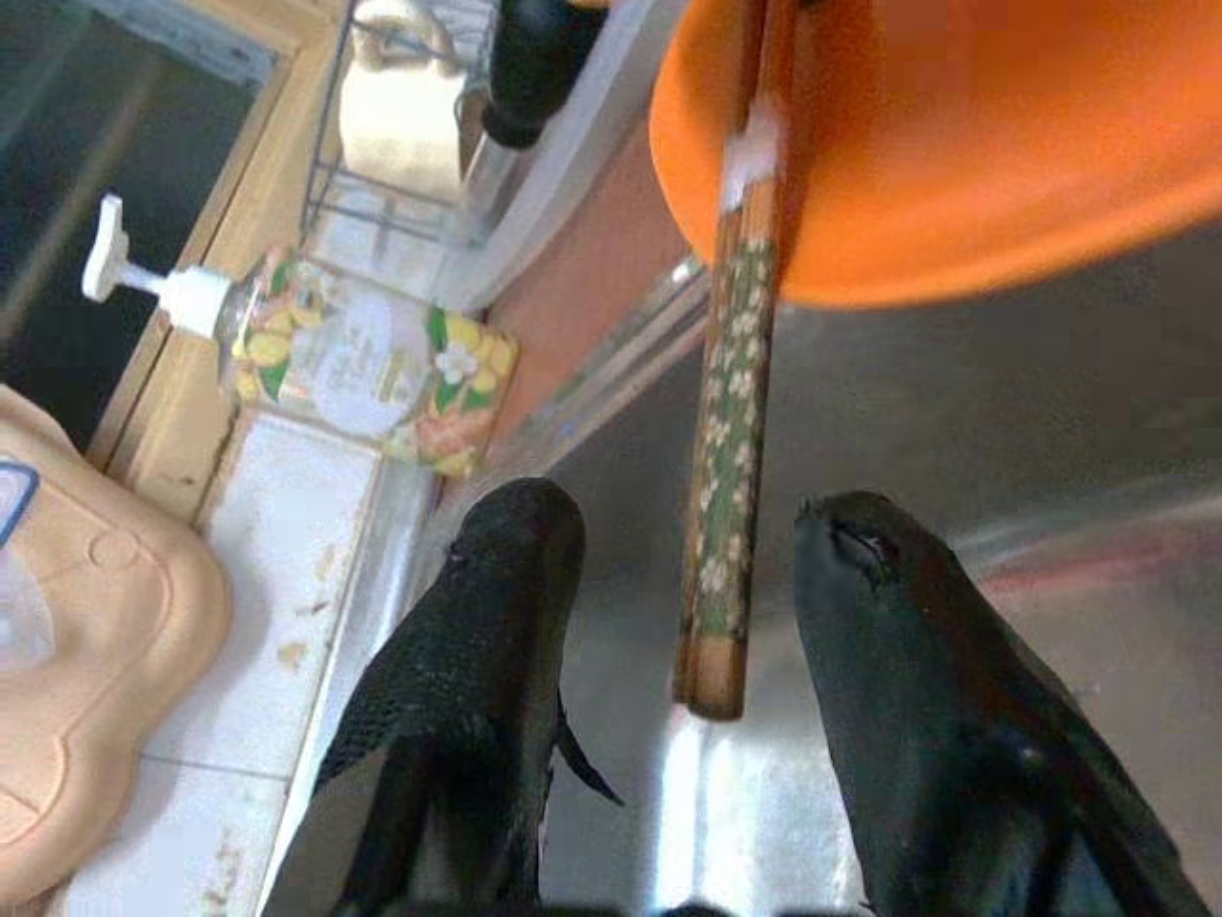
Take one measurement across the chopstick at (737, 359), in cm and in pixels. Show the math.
True span: about 1.0 cm
Edges: (704, 356), (770, 362)
Apparent span = sqrt((770 - 704)^2 + (362 - 356)^2) = 66 px
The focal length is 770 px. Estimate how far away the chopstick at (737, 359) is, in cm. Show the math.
Distance = focal length * true span / apparent span = 770 * 1.0 / 66 = 11.7 cm
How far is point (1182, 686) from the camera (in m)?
0.212
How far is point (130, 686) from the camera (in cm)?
36.6
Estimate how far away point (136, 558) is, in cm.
38.4
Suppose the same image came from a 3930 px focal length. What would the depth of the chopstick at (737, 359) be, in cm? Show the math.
Distance = focal length * true span / apparent span = 3930 * 1.0 / 66 = 59.5 cm
